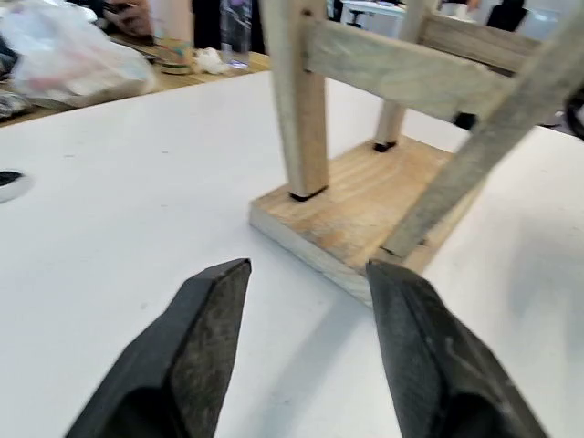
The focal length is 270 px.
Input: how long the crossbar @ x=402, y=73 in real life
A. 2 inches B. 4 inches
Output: B
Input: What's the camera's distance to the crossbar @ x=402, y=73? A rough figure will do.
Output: 5 inches
